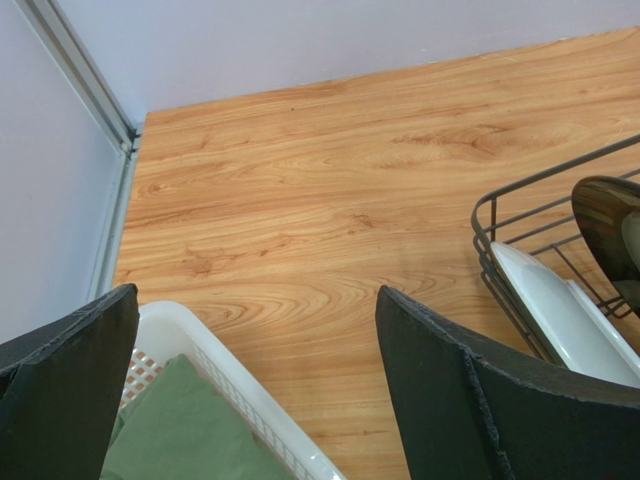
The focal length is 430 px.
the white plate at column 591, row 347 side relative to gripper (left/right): Right
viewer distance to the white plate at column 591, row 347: 206mm
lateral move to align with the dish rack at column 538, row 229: 249mm to the right
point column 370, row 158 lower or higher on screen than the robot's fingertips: Higher
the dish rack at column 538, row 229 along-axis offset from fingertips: 178mm
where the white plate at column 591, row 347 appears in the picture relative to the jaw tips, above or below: Below
